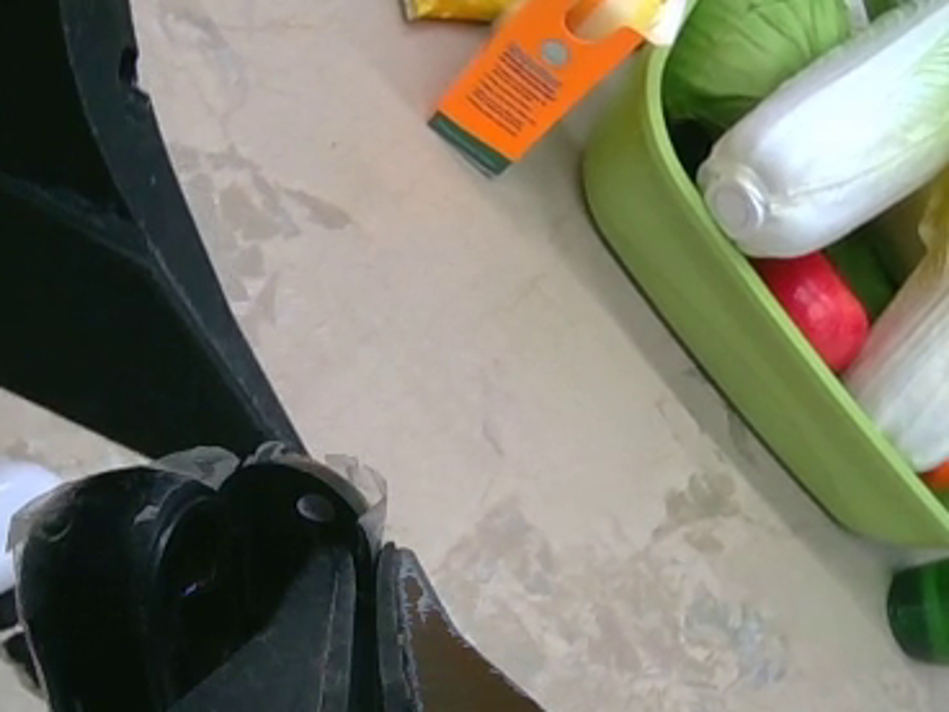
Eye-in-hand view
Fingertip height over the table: 245mm
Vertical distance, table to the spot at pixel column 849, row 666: 0mm
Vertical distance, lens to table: 375mm
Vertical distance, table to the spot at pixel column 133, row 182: 256mm
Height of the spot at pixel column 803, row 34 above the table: 105mm
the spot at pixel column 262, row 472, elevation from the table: 249mm
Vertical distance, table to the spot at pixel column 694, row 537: 0mm
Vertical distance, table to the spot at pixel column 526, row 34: 80mm
